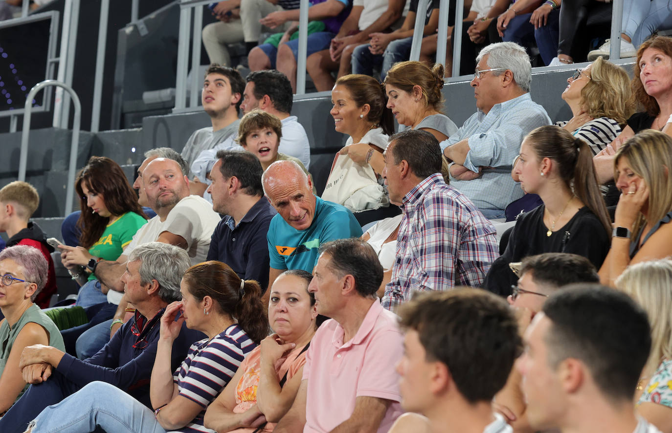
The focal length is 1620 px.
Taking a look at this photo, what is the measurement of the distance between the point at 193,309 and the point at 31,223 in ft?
14.0

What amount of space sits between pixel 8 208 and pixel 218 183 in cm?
294

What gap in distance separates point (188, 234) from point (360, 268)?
10.5 ft

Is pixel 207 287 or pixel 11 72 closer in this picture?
pixel 207 287

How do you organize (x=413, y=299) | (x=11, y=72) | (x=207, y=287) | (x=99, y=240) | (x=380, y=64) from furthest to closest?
(x=11, y=72) > (x=380, y=64) > (x=99, y=240) > (x=207, y=287) > (x=413, y=299)

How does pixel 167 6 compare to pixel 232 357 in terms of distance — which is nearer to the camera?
pixel 232 357

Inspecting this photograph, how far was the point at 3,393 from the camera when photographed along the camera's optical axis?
271 inches

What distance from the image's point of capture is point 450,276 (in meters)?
5.52

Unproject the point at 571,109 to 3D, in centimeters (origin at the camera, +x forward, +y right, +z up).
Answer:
(741, 108, 49)

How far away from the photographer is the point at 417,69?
7.78m

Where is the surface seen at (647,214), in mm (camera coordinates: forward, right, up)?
(4949, 954, 7)

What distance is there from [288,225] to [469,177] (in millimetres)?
911

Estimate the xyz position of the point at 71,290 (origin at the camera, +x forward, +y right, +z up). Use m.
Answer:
(10.97, -1.79, -0.50)

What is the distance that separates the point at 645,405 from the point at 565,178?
5.43ft

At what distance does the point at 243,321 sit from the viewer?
19.6 ft

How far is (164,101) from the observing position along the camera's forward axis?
1377 cm

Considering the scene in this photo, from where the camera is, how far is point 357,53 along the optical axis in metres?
10.6

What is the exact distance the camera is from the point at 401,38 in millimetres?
10219

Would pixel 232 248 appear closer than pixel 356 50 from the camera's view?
Yes

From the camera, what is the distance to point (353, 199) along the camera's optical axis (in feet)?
25.8

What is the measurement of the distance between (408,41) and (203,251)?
2469 mm

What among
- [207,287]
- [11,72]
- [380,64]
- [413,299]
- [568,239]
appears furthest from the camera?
[11,72]

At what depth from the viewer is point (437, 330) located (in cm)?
287
